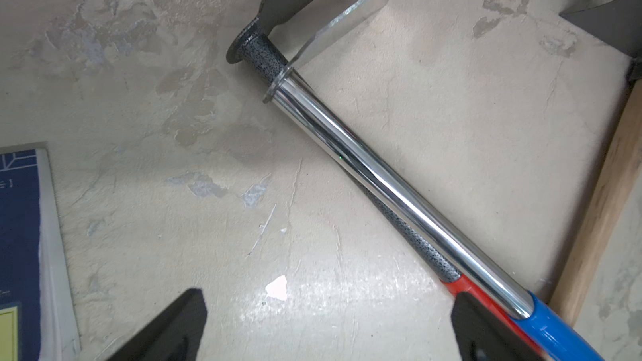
Which side of the speckled hoe located at x=261, y=55, right or left in the image, would need padding to protect it from a sideways knock against the chrome-shafted hoe located at x=396, y=185? Answer: Right.
From this camera angle, which side of the chrome-shafted hoe located at x=396, y=185 should you search to find the speckled hoe located at x=261, y=55: right or left? Answer: Left.
